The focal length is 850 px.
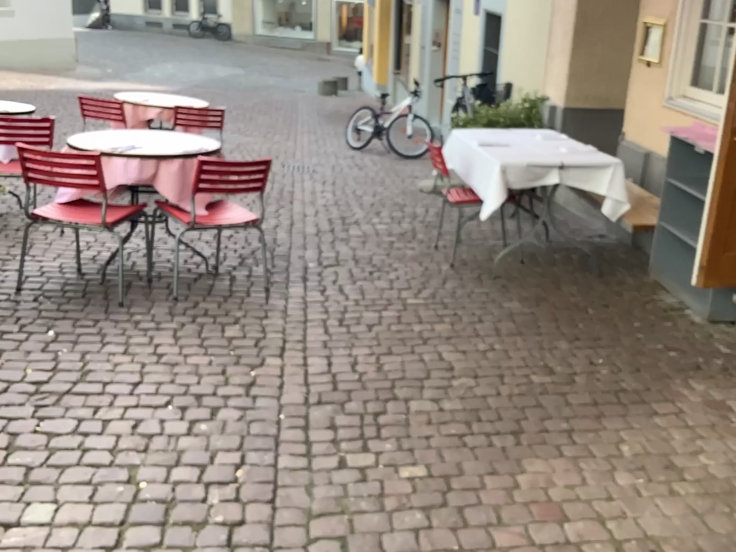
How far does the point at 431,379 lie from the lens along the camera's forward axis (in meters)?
3.52

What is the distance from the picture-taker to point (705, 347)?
12.9ft

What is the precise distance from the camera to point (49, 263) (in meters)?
4.98

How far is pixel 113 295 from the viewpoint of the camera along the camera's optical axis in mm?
4471

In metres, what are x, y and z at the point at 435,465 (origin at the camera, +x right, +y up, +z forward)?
(0.22, -0.62, 2.77)

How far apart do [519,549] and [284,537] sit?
636mm

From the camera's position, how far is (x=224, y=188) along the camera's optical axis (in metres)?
4.51

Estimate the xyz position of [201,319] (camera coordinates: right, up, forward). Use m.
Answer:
(-0.81, -0.21, 4.19)

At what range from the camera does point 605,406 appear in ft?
10.7

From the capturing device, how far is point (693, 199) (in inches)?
178

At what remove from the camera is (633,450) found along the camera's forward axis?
2887 mm

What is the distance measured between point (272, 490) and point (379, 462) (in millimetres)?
375

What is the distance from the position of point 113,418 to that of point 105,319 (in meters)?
1.15

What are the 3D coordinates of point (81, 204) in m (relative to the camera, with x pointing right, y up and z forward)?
(-1.36, 0.34, 4.15)

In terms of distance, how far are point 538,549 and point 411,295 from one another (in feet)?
8.15

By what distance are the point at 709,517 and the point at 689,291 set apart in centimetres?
251

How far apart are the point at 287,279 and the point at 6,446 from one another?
233cm

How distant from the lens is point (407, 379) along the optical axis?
11.5ft
